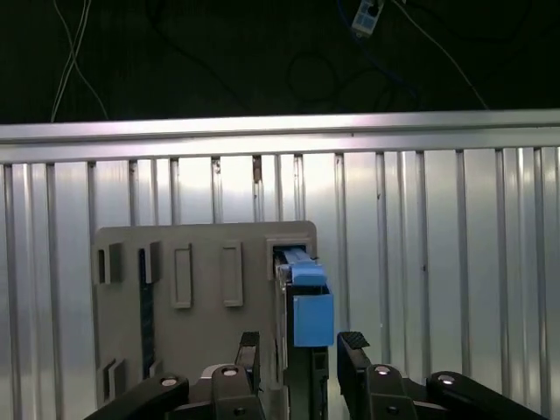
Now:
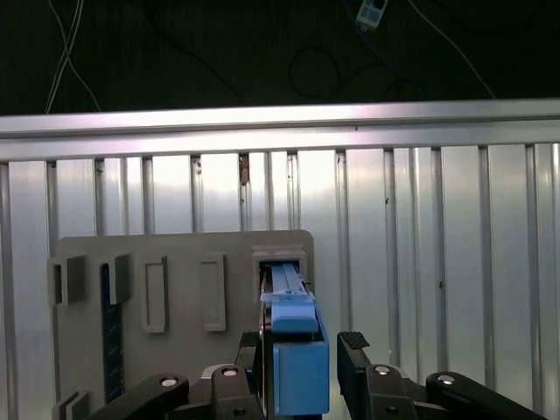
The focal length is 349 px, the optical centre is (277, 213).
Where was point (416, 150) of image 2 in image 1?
[403, 153]
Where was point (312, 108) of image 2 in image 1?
[316, 117]
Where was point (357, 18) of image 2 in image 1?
[352, 25]
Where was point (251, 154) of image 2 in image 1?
[263, 156]
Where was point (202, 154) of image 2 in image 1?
[221, 156]
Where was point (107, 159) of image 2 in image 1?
[139, 160]
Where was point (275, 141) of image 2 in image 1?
[283, 145]
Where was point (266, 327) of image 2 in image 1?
[288, 284]
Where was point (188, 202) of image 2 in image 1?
[209, 197]
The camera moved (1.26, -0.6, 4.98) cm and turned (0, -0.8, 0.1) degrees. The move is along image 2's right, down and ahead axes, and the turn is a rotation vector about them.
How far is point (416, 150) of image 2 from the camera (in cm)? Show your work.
Match in image 1: (403, 153)
Lens distortion: small
With the camera's turn undone = (403, 153) rotated by (0, 0.8, -0.1) degrees = (408, 152)
Disparity in x = 408 - 416 = -8 px, too small to triangulate
Depth by eye ≈ 28.7 cm
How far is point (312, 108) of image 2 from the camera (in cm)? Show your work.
Match in image 1: (316, 117)
Lens distortion: small
With the camera's turn undone = (316, 117) rotated by (0, 0.8, -0.1) degrees = (321, 117)
Disparity in x = 321 - 312 = 9 px, too small to triangulate
Depth by eye ≈ 28.5 cm
